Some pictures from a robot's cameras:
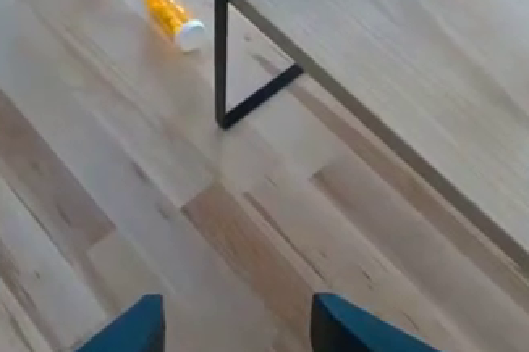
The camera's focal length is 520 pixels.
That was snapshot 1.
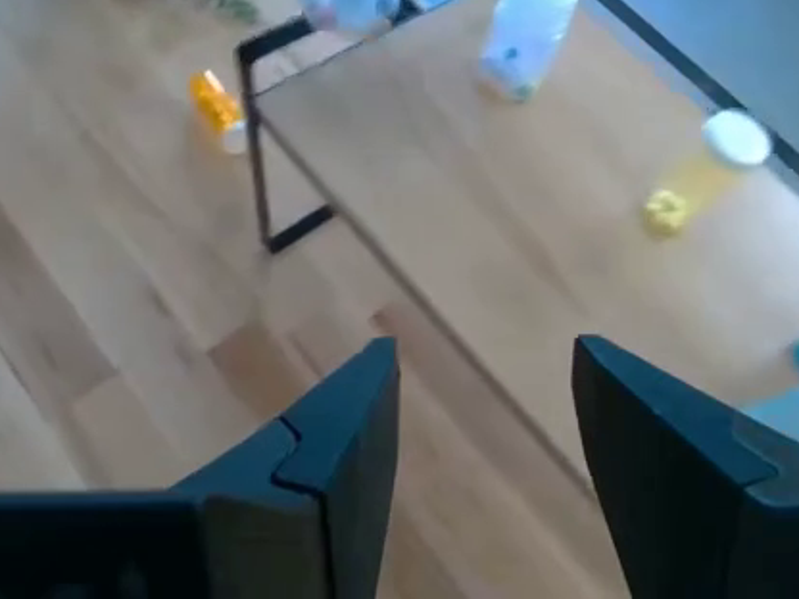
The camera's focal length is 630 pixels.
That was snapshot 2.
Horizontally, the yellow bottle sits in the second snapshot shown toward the right.
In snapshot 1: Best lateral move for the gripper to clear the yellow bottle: right.
